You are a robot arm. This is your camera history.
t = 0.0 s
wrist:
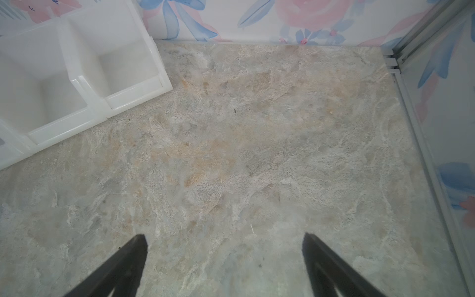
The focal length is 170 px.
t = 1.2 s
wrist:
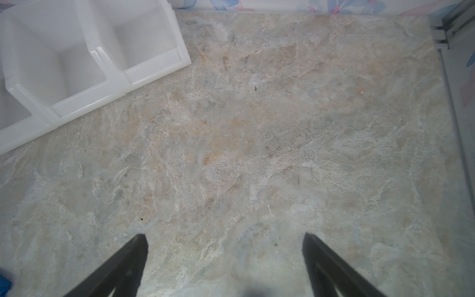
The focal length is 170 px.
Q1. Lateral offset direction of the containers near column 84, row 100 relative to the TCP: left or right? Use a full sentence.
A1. Relative to the gripper, the containers near column 84, row 100 is on the left.

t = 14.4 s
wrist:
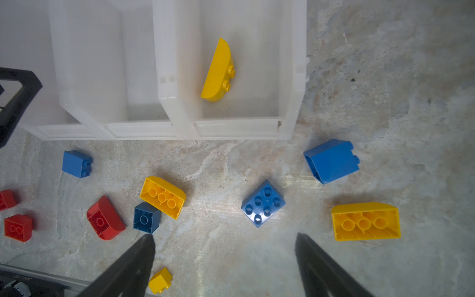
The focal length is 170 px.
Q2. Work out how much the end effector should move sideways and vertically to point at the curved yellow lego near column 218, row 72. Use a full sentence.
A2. In the wrist camera view, aligning the jaws with the curved yellow lego near column 218, row 72 takes a move of 13 mm to the left and 76 mm up.

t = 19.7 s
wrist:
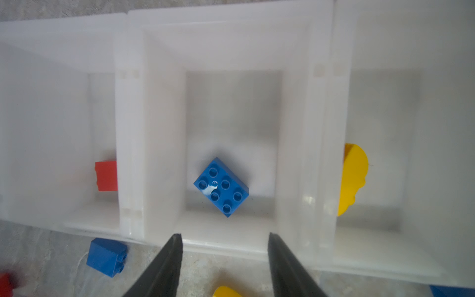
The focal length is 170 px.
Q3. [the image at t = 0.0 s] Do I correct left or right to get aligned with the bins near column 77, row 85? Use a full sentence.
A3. Relative to my fingers, the bins near column 77, row 85 is on my left.

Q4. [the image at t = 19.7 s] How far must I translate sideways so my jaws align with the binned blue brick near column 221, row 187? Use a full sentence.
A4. To line the gripper up with the binned blue brick near column 221, row 187, it needs to move 9 mm to the left.

